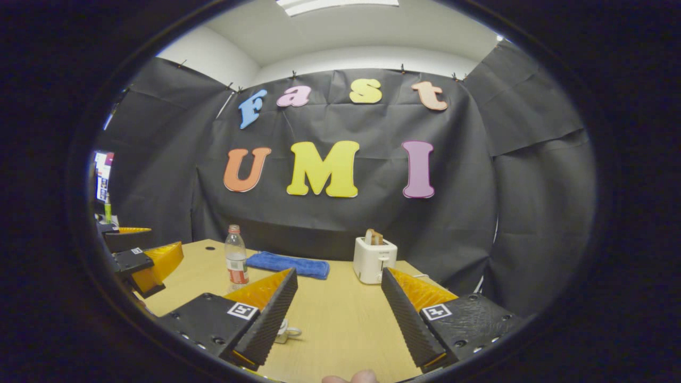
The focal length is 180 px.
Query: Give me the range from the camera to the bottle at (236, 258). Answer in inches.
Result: Around 13.8in.
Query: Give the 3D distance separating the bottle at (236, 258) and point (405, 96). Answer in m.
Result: Around 1.197m.
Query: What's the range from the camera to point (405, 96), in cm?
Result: Around 82.2cm.
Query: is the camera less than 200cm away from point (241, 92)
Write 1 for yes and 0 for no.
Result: 1
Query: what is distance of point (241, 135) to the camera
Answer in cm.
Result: Around 93.1cm.
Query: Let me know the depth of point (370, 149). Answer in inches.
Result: Around 31.7in.
